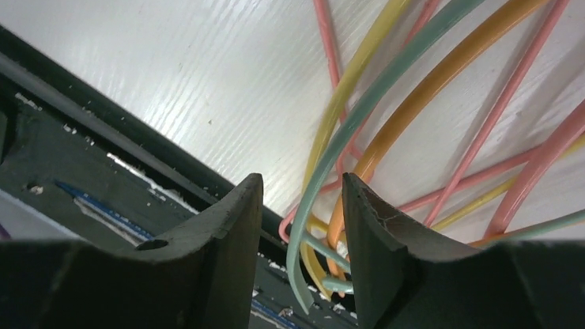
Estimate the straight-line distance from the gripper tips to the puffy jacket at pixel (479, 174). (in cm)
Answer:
I can't find the puffy jacket in this picture.
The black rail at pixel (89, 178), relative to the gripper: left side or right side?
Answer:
left
